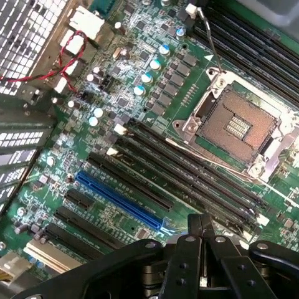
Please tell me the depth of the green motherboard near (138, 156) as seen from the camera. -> The green motherboard near (138, 156) appears at a camera distance of 225 mm.
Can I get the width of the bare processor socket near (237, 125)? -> In reality, the bare processor socket near (237, 125) is 57 mm wide.
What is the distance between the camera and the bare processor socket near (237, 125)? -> Seen from the camera, the bare processor socket near (237, 125) lies at a depth of 223 mm.
